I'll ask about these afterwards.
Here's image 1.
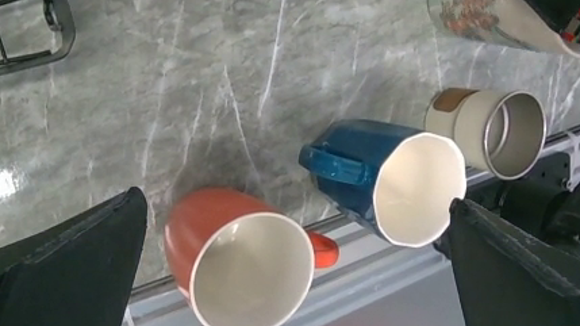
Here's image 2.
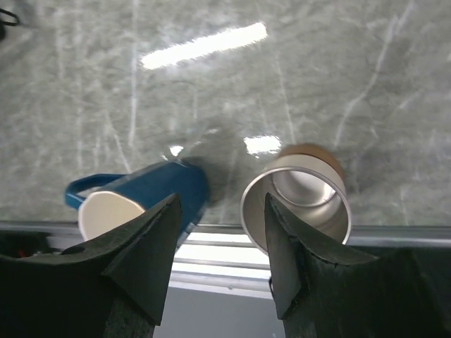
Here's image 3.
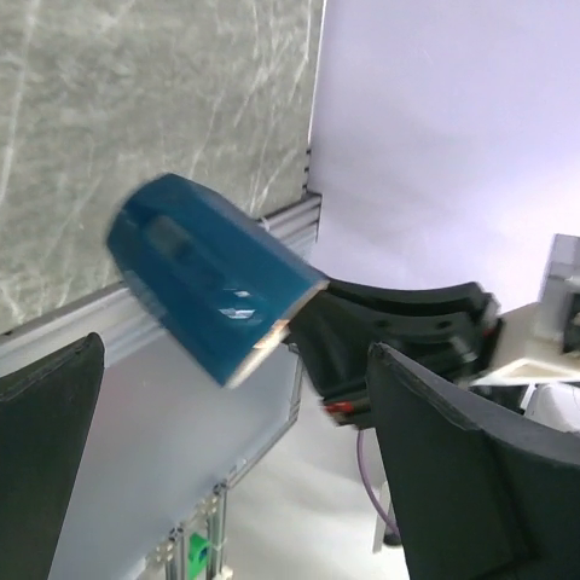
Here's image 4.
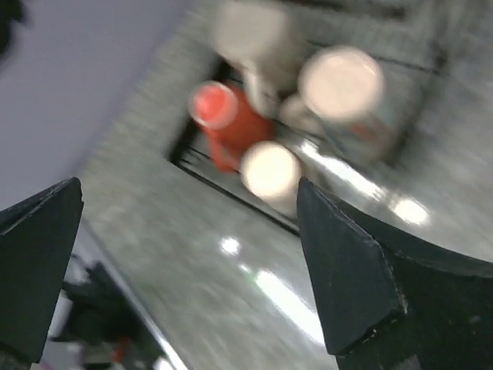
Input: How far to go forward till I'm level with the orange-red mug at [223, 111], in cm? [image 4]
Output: 24.9 cm
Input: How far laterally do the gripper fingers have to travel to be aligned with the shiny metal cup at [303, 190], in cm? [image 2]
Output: right 7.6 cm
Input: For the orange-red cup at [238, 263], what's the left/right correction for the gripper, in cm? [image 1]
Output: left 5.3 cm
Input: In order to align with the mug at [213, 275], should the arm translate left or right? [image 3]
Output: left
